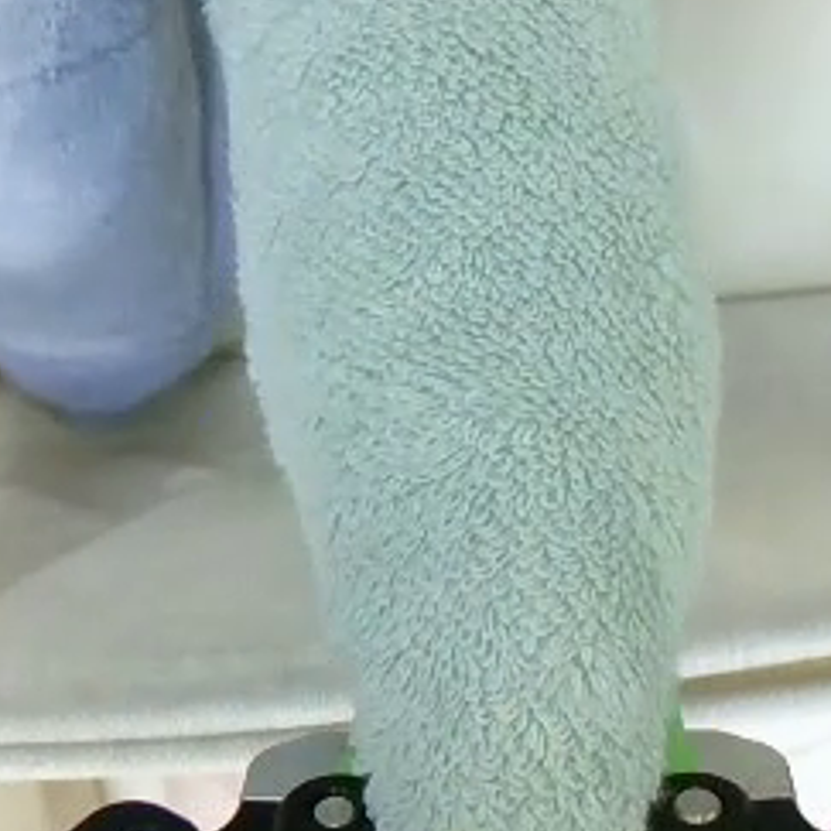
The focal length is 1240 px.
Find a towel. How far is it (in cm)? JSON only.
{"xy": [473, 299], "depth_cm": 11.5}
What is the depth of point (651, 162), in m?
0.128
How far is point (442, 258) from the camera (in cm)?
11.7
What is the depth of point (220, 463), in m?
0.287
